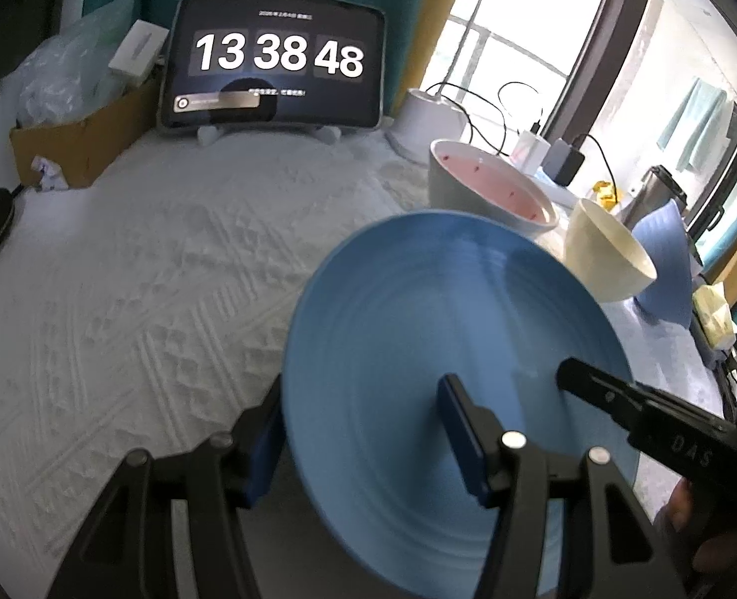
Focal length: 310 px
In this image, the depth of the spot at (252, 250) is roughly 17.4 centimeters.
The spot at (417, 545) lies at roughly 7.7 centimeters from the camera.
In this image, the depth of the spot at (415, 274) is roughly 15.5 centimeters.
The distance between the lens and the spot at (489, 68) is 142.7 centimeters.
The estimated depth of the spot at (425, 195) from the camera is 27.5 centimeters.
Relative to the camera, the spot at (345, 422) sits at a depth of 10.3 centimeters.
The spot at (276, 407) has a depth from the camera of 9.3 centimeters.
